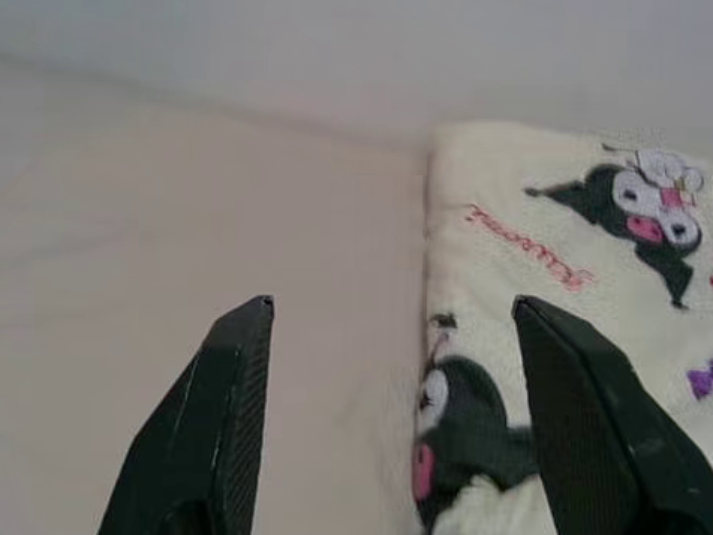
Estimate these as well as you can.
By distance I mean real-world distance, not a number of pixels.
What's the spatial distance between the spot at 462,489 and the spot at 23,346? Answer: ~35.9 centimeters.
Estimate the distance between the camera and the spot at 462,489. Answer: ~41.3 centimeters.
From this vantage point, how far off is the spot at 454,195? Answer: ~68.8 centimeters.
